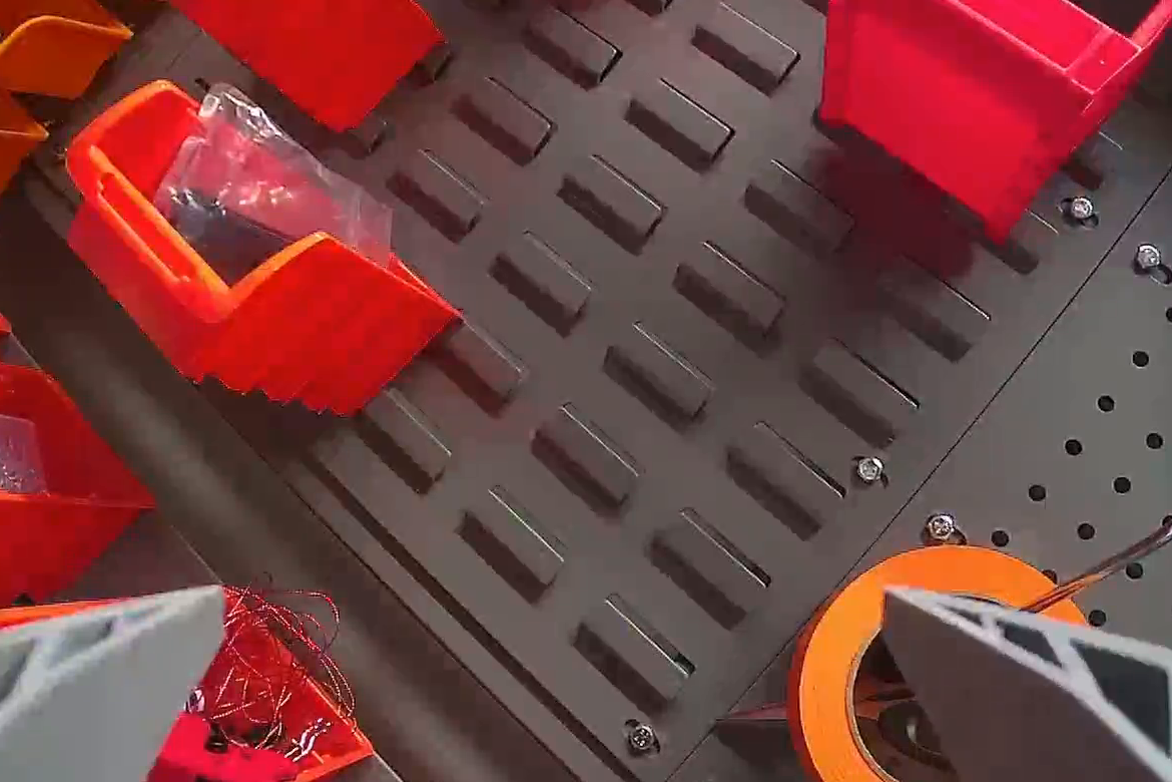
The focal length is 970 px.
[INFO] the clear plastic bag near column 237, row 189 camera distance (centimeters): 38.7
